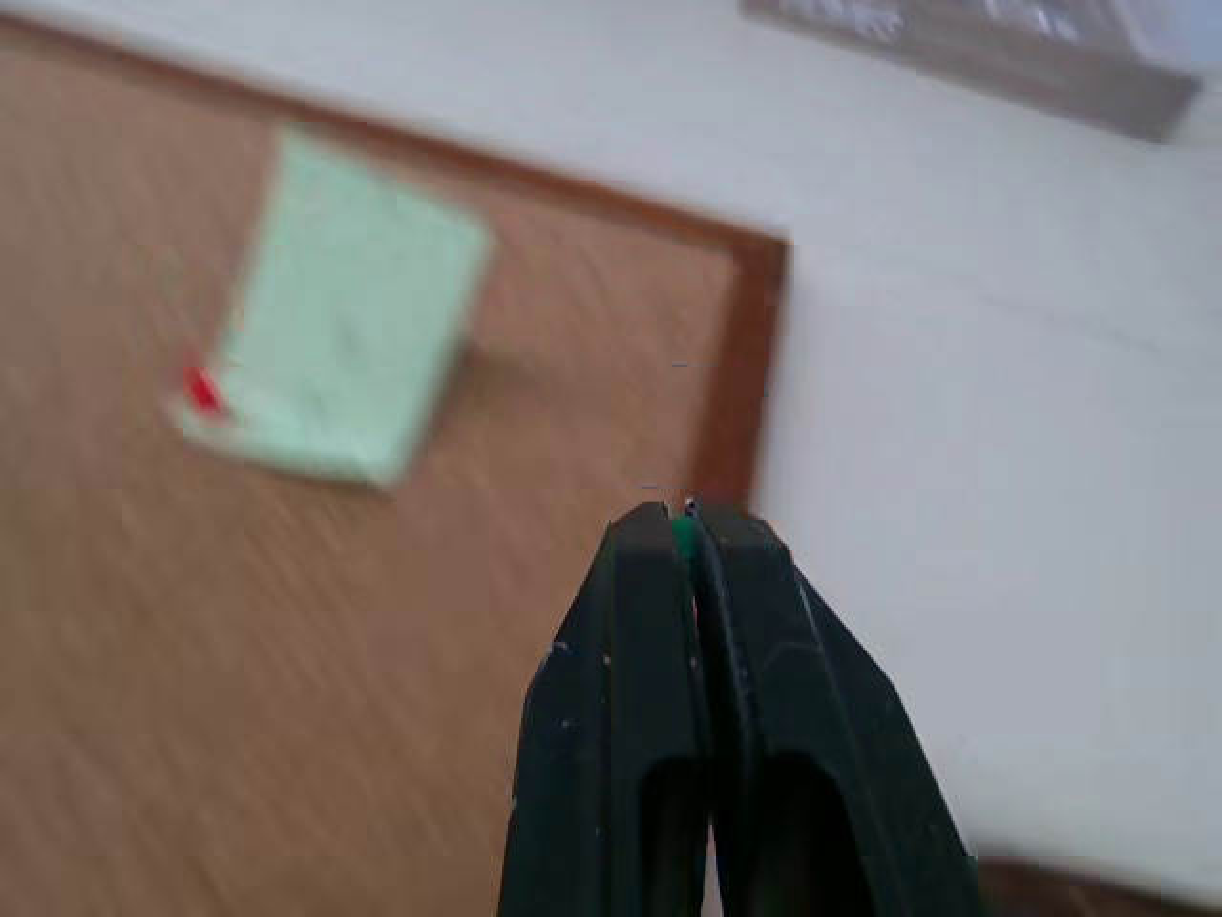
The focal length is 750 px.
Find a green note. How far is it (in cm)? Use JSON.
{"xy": [329, 363], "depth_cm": 17.9}
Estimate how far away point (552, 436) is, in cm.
19.1
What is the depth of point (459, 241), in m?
0.167
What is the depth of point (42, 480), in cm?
15.6
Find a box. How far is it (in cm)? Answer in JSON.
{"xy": [1058, 56], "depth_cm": 40.3}
